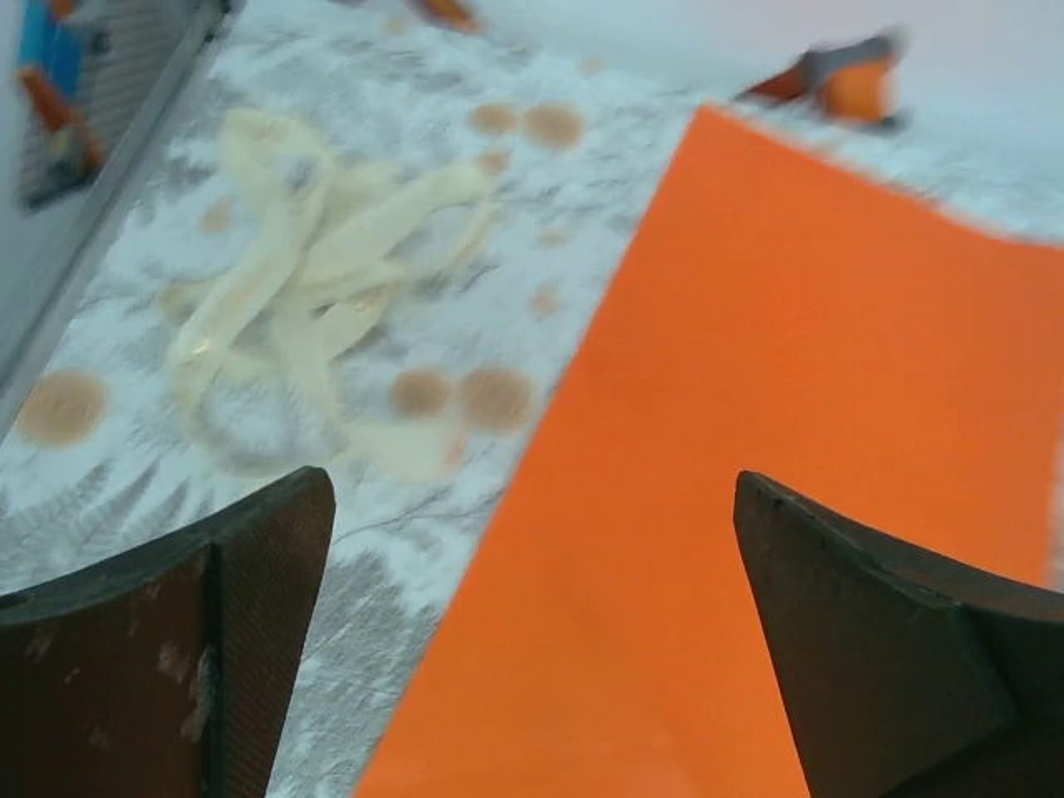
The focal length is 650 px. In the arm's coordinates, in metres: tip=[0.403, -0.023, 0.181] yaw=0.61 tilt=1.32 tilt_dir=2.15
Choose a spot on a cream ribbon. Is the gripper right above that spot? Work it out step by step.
Cream ribbon: pixel (316, 281)
Where the gripper would land: (488, 601)
Offset right in the image: about -0.101 m
Offset up in the image: about 0.165 m
Image right, in the arm's axes = (cos(yaw), sin(yaw)) = (cos(0.61), sin(0.61)) = (0.820, 0.573)
Image up, in the arm's axes = (-sin(yaw), cos(yaw)) = (-0.573, 0.820)
Move = offset right * image right + offset up * image up = -0.101 * (0.820, 0.573) + 0.165 * (-0.573, 0.820) = (-0.177, 0.077) m
Target = tip + move = (0.403, -0.023) + (-0.177, 0.077) = (0.226, 0.054) m
Length of the move = sqrt((-0.177)^2 + 0.077^2) = 0.193 m
Lined up (within 0.02 m)? 0.193 >= 0.02, so no
